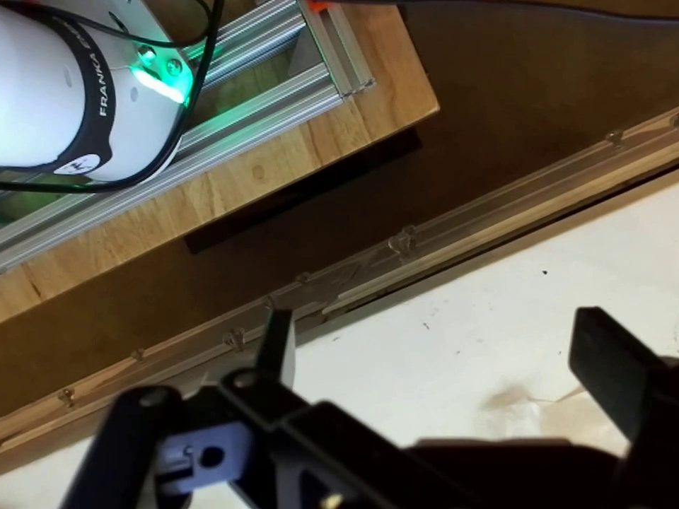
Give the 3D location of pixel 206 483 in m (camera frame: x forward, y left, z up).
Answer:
(0.116, 0.030, -0.052)

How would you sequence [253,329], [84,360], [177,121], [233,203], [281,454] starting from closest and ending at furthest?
[281,454]
[177,121]
[233,203]
[253,329]
[84,360]

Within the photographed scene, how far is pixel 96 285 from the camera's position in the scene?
1484 mm

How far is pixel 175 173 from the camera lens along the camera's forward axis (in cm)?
53.8

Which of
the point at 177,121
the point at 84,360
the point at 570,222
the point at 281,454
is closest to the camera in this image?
the point at 281,454

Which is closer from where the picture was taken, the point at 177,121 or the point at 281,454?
the point at 281,454

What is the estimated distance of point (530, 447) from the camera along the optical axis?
0.097 metres

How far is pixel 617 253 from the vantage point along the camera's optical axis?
438 mm

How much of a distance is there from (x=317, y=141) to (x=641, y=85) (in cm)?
101.2

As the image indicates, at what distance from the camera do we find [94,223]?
0.581 m

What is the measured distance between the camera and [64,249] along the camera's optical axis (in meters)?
0.607

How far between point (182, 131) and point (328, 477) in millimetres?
480

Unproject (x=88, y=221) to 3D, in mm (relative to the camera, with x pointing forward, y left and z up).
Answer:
(575, 278, 36)

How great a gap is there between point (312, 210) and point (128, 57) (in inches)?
34.74

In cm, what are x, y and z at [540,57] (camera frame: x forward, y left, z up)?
(121.8, -47.0, 46.2)

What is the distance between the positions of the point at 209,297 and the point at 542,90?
39.47 inches

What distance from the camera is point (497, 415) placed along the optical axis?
18.51 inches

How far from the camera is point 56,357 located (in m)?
1.540

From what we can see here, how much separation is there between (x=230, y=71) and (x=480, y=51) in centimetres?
89.5

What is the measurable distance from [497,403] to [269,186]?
0.319 m

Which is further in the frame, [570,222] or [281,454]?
[570,222]

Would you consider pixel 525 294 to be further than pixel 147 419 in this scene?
Yes

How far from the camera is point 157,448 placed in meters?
0.093
